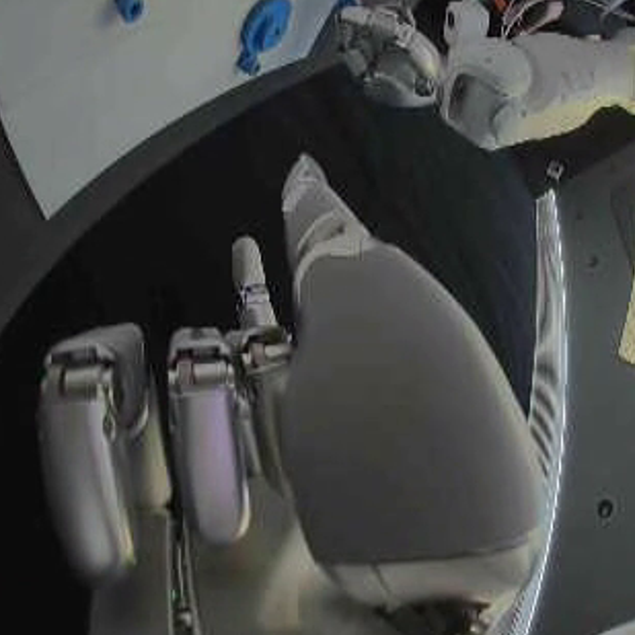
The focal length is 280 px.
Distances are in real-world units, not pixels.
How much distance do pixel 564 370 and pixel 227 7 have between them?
5.967 feet

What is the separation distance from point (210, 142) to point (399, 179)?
2.979 feet

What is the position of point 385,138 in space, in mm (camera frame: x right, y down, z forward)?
(290, -613, 1068)

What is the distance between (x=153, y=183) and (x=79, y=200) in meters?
0.107

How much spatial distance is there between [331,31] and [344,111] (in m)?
0.697

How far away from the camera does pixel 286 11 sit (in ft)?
0.679

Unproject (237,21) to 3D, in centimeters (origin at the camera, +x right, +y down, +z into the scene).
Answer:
(-7.4, -21.3, 18.8)

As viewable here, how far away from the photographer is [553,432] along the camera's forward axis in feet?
3.421

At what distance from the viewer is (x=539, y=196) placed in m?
1.997

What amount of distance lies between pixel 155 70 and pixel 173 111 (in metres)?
0.061

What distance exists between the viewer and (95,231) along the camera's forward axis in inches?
9.52

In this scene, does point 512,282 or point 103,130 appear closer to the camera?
point 103,130

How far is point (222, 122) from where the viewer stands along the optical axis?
33.3 cm

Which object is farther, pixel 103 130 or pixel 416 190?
pixel 416 190

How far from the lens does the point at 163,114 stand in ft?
0.677

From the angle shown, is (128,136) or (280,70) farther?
(280,70)

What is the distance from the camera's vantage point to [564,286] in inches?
56.40

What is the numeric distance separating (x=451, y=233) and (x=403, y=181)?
30.6cm

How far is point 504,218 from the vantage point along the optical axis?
4.940 feet

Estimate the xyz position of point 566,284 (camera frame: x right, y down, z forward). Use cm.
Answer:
(169.5, -15.9, 142.8)

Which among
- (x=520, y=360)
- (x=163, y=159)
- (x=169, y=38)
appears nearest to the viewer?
(x=169, y=38)

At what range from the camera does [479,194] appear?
1392mm

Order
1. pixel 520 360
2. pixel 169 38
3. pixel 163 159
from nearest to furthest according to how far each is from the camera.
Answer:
1. pixel 169 38
2. pixel 163 159
3. pixel 520 360
